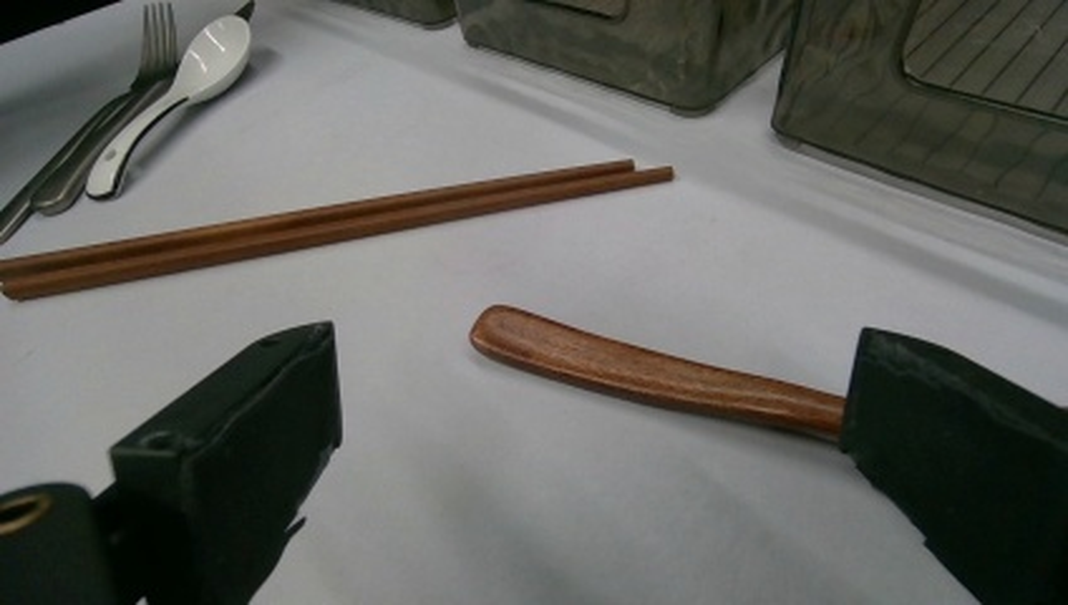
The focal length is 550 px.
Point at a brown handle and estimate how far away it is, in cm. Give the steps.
Pixel: (550, 349)
Edge pixels: (649, 402), (663, 354)
Size in pixels = √((663 − 649)² + (402 − 354)²) = 50 px
Physical size ≈ 1.3 cm
Depth = focal length × physical size ÷ size in pixels = 550 × 1.3 ÷ 50 = 14.3 cm
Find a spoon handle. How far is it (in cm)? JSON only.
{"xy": [109, 170], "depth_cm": 24.5}
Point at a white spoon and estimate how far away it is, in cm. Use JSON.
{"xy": [217, 56], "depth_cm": 30.2}
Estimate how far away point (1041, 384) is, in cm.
12.4
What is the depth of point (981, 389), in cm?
6.3
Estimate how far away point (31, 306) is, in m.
0.204
